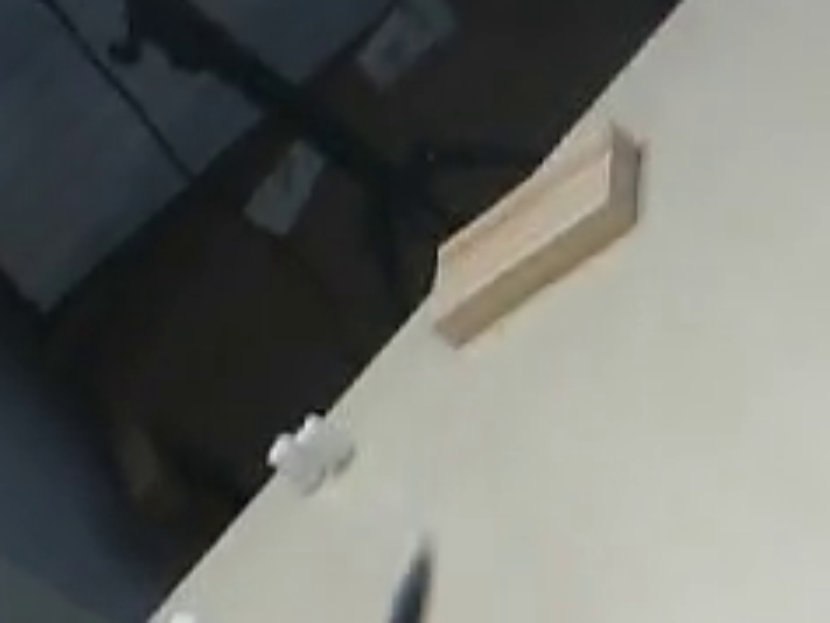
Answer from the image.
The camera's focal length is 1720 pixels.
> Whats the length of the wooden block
It measures roughly 4.5 inches.
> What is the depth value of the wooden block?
About 28.6 inches.
